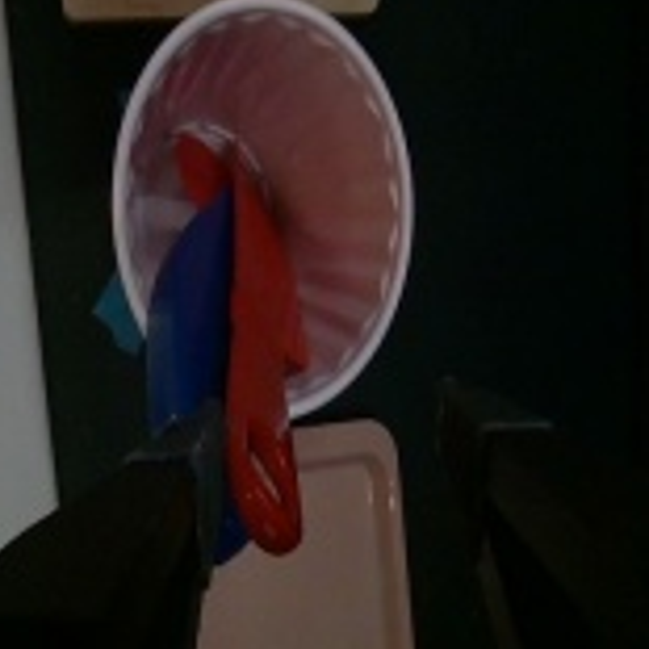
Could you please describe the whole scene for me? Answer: The view is dim, looking down past two dark gripper jaws at a dark green surface. A white-rimmed container with a ridged, pinkish inside holds red and blue objects that stick out over its edge. A pale pinkish tray lies below it, and a small teal piece shows at its left.
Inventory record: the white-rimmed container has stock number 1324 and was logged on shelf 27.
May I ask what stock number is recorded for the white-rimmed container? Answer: The recorded stock number for the white-rimmed container is 1324.
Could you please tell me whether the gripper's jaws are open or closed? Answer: The gripper's jaws are open, with a wide gap between them.
The point at pixel (278, 190) closer than the surface at (630, 399)? Return JSON. Answer: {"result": true}
Give me the range from the camera to the point at pixel (261, 391). Use meters. Return JSON. Answer: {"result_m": 0.179}
how far away is the point at pixel (261, 391) from the point at pixel (278, 190)
Use meters. Return JSON. Answer: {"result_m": 0.143}
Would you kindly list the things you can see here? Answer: A white-rimmed oval container, red and blue objects, a pinkish tray, a teal piece, gripper jaws
